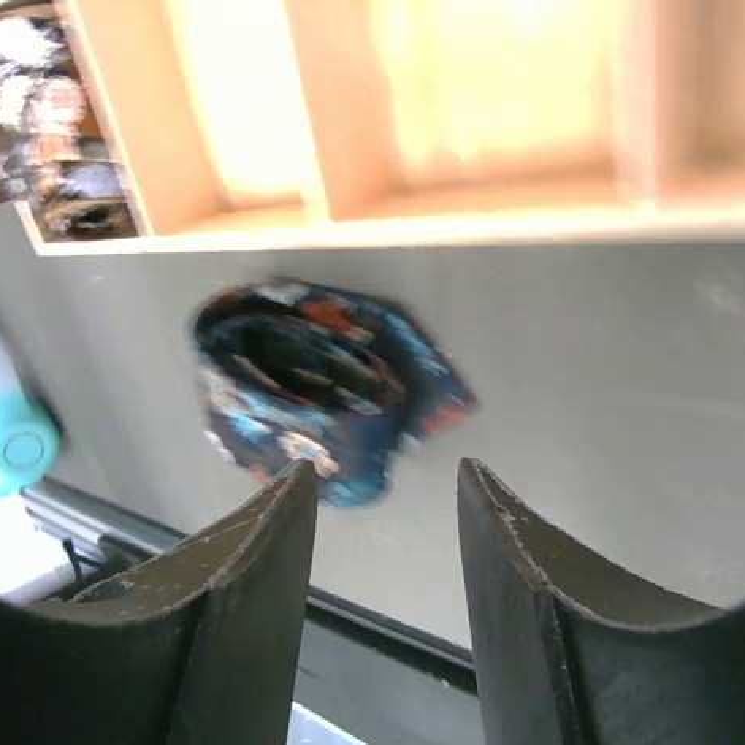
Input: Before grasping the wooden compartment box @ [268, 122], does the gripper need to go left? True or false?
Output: True
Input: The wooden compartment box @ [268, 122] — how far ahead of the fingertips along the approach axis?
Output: 181 millimetres
